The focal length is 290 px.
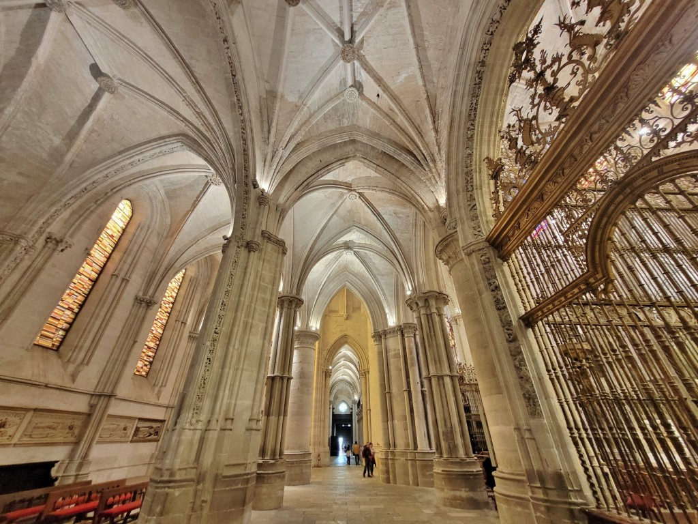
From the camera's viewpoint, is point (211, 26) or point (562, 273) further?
point (211, 26)

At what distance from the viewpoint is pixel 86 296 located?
9695 mm

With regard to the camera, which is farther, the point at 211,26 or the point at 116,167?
the point at 116,167

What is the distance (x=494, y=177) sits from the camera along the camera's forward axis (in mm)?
4953

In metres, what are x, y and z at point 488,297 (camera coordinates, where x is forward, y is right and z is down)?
(4.64, 2.27, 0.57)

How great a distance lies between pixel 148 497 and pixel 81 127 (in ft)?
31.0

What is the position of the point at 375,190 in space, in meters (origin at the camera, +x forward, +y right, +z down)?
(10.37, 0.98, -2.59)

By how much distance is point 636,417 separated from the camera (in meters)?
2.68

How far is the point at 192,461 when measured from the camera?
4438 mm

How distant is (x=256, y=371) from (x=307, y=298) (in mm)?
9146

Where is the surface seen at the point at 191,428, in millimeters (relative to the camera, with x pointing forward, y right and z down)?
(4559, -2523, 2654)

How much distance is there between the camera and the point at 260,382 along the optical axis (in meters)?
5.59

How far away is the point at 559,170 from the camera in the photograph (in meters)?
3.46

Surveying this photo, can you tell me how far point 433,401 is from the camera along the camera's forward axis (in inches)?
327

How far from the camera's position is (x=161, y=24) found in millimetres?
6469

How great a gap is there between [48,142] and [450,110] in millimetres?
10737

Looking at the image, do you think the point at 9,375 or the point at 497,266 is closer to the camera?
the point at 497,266

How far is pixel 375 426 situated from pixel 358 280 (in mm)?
7684

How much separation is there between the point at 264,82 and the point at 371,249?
780cm

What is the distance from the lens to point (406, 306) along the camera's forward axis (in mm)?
12891

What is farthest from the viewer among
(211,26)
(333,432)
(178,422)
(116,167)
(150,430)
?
(333,432)

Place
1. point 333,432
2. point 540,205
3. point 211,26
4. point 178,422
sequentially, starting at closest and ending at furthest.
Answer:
point 540,205, point 178,422, point 211,26, point 333,432

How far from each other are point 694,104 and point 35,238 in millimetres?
12731
